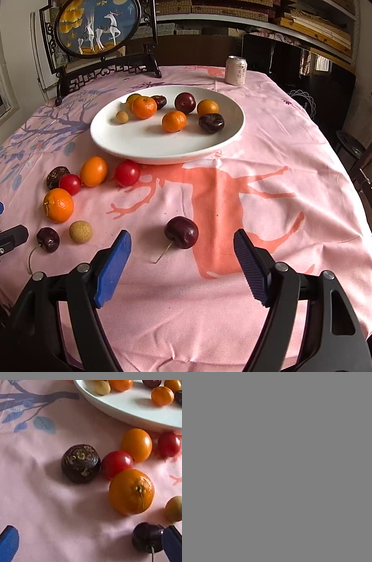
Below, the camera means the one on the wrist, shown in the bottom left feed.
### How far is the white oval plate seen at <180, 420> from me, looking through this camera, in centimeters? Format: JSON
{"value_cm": 26.5}

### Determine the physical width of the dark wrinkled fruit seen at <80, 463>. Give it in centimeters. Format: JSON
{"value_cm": 4.0}

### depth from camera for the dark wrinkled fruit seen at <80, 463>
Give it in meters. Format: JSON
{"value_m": 0.176}

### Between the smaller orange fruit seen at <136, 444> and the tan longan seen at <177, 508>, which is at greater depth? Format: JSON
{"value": "smaller orange fruit"}

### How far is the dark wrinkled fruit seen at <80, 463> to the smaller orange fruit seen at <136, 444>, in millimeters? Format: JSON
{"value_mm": 63}

